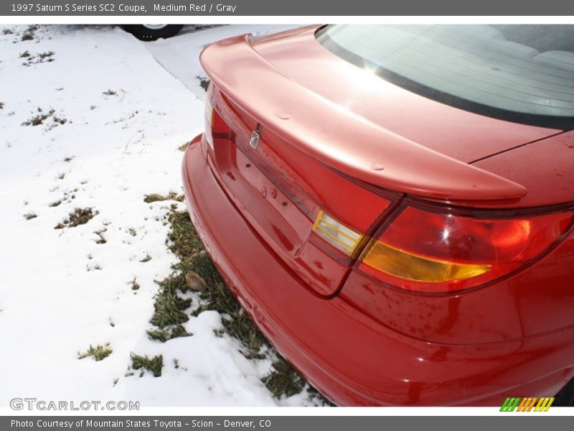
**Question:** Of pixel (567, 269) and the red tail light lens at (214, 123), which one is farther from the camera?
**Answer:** red tail light lens at (214, 123)

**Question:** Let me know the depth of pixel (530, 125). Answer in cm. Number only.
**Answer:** 140.4

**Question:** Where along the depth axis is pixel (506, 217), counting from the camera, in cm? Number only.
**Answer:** 126.0

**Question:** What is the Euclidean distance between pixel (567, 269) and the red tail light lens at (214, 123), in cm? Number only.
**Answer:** 102.9

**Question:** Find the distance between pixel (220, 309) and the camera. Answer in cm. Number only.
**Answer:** 200.0

